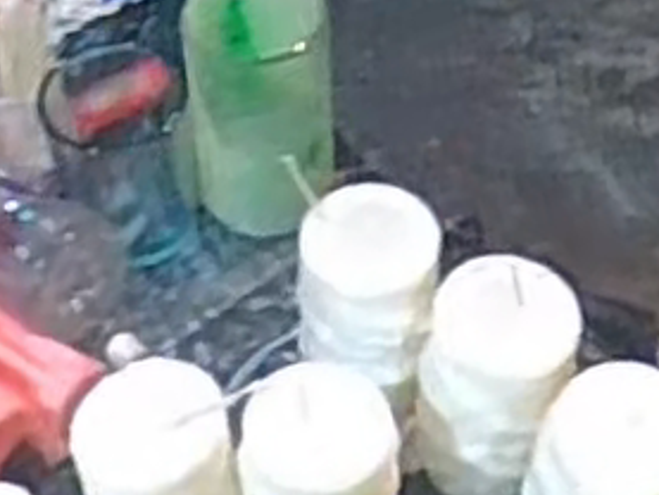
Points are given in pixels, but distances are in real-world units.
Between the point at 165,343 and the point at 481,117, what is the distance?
1014 millimetres

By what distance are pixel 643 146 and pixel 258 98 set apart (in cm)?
103.4

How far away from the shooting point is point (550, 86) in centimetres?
177.0

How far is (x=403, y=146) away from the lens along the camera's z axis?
1.72 meters

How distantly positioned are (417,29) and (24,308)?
1.14 metres

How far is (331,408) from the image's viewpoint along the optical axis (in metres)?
0.61

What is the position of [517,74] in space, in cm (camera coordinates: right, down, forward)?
(20.7, -19.1, 177.7)

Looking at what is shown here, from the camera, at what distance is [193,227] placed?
81.4 centimetres

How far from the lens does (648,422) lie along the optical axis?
615mm

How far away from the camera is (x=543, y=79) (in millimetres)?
1773

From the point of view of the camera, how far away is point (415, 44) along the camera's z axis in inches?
70.91

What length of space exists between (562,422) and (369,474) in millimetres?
78

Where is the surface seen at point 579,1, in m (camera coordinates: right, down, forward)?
(0.292, -0.289, 1.890)

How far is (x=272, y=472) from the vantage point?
62.3cm

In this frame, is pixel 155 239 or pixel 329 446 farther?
pixel 155 239

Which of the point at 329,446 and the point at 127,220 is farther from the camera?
the point at 127,220

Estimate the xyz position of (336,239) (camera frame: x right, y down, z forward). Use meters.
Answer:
(0.003, -0.003, 0.670)

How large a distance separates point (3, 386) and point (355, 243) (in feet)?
0.55

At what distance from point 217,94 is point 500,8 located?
43.94 inches

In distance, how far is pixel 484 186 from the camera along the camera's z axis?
1.68 m
